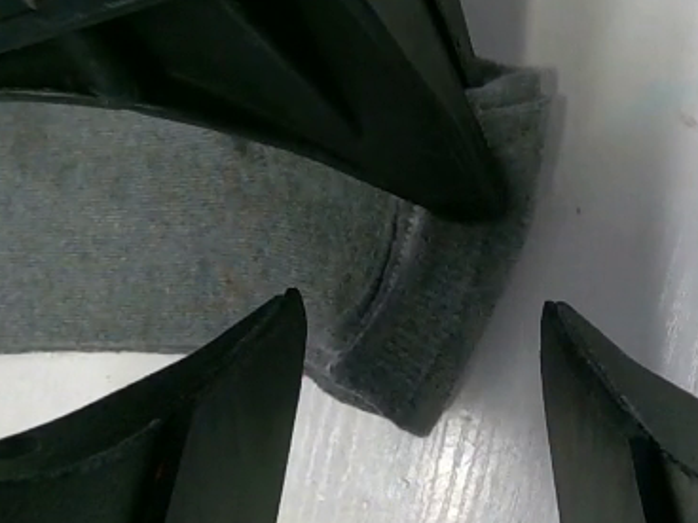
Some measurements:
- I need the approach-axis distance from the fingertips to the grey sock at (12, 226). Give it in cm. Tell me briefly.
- To be level with the grey sock at (12, 226), the gripper must still advance 4.9 cm.
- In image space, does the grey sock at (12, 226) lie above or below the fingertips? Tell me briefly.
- In the image, the grey sock at (12, 226) is above the fingertips.
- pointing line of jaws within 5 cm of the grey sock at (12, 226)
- nope
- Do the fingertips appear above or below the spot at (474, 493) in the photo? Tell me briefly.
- In the photo, the fingertips are above the spot at (474, 493).
